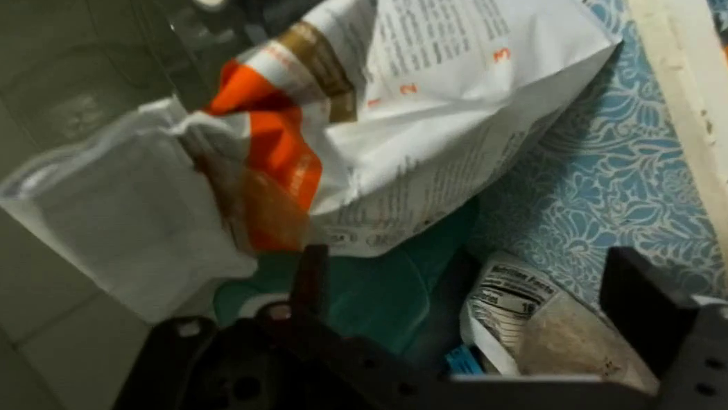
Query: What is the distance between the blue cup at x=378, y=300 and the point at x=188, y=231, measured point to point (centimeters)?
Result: 10.2 centimeters
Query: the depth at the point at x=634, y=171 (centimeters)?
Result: 19.6 centimeters
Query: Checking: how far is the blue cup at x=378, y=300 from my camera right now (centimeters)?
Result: 22.6 centimeters
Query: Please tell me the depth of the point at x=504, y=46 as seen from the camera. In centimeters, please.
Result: 15.4 centimeters
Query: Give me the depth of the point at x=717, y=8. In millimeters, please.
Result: 407 millimeters
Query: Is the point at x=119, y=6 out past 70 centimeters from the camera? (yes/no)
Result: No
